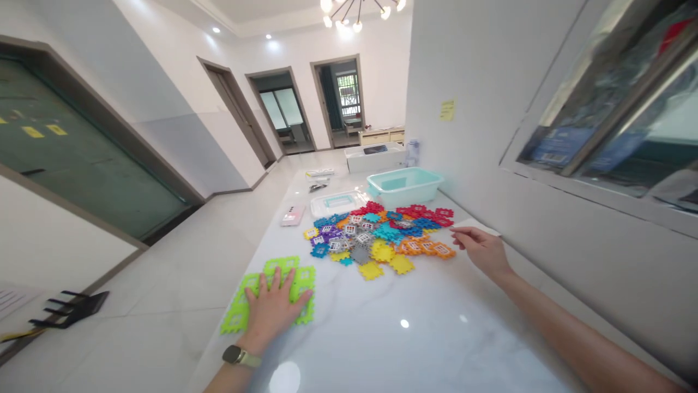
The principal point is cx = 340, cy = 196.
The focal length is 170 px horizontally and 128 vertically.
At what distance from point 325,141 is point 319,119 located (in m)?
0.612

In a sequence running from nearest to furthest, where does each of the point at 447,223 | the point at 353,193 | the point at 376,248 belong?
the point at 376,248, the point at 447,223, the point at 353,193

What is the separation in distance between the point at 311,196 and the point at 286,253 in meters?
0.373

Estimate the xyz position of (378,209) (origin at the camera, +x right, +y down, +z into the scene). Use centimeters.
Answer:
(14.2, 6.6, 62.5)

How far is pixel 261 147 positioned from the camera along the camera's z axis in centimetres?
372.5

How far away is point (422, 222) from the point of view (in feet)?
1.754

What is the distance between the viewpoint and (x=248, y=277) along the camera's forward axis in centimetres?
46.0

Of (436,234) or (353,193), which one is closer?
(436,234)

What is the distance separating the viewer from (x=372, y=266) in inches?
16.74

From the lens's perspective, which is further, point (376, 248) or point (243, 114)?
point (243, 114)

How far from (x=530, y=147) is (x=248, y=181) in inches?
124.13

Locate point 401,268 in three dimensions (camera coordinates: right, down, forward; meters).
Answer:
(0.149, 0.234, 0.409)

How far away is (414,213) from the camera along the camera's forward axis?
0.585m

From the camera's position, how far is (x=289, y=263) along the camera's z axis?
0.482 meters

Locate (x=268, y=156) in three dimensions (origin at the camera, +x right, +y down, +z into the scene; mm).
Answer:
(-1705, -1246, 4035)

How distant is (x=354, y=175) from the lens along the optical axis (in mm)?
1002

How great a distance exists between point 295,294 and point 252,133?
151.57 inches

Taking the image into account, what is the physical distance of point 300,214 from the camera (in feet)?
2.262

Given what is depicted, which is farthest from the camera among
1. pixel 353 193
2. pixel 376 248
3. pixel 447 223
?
pixel 353 193

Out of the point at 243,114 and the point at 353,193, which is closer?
the point at 353,193

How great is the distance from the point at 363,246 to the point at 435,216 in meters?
0.283

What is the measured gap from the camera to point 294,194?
86.6cm

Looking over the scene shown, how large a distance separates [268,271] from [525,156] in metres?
0.723
